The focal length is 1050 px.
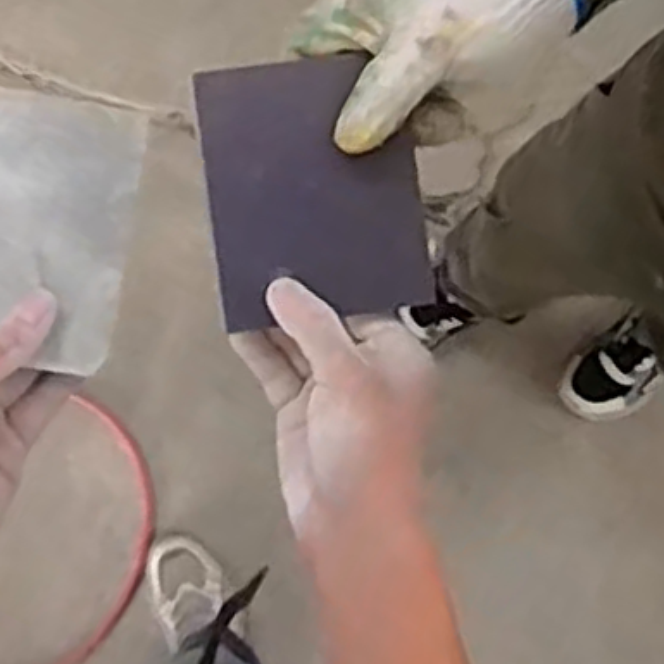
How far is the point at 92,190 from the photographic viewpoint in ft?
1.51

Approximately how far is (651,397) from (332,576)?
1086 mm

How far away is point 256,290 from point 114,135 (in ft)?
0.31

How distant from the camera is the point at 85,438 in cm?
144.6

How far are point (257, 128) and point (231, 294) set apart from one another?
7.6 centimetres

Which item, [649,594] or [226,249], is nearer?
[226,249]

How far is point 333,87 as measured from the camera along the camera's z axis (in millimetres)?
463

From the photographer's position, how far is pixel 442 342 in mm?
1462

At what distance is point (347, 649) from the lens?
1.487 ft

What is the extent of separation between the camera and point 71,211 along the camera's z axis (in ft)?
1.51

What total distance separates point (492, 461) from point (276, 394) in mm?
1017

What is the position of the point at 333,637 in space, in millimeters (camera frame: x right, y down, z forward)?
(0, 121, 455)

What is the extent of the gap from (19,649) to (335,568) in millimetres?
1061

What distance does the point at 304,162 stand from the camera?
0.47 m

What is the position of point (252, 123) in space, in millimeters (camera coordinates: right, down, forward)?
(-35, -93, 462)

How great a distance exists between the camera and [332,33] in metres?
0.47

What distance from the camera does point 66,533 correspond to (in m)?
1.43

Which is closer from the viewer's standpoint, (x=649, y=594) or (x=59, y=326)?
(x=59, y=326)

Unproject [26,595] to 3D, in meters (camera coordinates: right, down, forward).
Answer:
(-0.396, 0.334, 1.411)

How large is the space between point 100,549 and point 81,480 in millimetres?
92

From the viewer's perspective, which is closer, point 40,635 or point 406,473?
point 406,473
